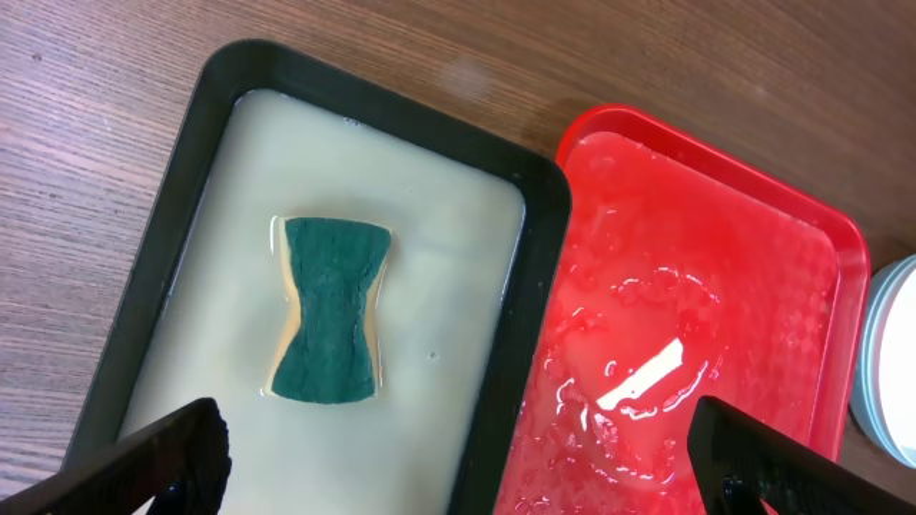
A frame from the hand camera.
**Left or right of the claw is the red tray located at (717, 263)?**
right

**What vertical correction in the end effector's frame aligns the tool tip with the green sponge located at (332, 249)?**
down 2.0 cm

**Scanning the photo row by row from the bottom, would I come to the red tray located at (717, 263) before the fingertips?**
nope

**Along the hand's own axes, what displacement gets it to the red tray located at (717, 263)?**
right 18.8 cm, down 7.9 cm, forward 22.9 cm

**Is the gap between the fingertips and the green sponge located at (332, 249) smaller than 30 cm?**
yep

